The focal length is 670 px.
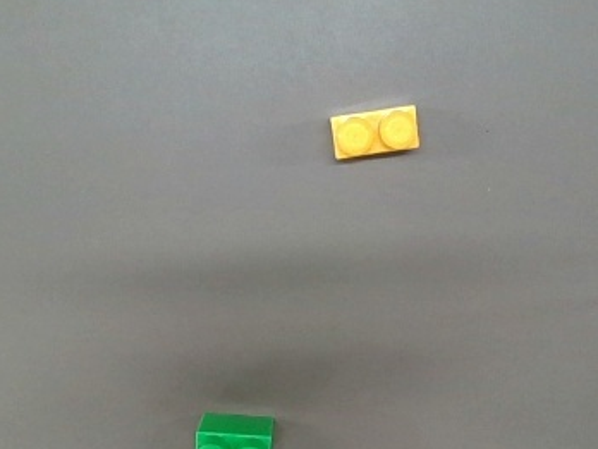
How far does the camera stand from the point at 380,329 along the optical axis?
56.0 cm

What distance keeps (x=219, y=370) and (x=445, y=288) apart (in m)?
0.206

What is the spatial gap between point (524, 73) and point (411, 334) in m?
0.227

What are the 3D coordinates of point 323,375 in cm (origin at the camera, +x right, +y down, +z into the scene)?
(2.2, 13.1, 56.8)

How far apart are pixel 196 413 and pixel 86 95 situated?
280mm

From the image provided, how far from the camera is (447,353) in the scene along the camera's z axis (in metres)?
0.563

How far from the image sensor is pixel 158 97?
53.1 cm

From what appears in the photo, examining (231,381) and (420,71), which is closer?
(420,71)

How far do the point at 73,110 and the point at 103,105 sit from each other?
2.5cm

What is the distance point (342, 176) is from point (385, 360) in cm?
16.1

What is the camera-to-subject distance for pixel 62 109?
0.533 m

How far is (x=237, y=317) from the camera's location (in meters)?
0.560

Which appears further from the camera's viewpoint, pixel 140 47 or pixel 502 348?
pixel 502 348

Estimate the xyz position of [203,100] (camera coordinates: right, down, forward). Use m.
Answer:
(-0.074, -0.095, 0.531)

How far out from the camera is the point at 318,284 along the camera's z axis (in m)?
0.554

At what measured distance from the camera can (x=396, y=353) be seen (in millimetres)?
564

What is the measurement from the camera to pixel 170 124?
53.4cm

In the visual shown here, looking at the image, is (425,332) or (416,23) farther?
(425,332)

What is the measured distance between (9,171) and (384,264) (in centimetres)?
31.2

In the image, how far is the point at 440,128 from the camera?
20.97 inches

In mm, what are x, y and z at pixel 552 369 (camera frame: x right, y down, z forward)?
(220, 125, 565)
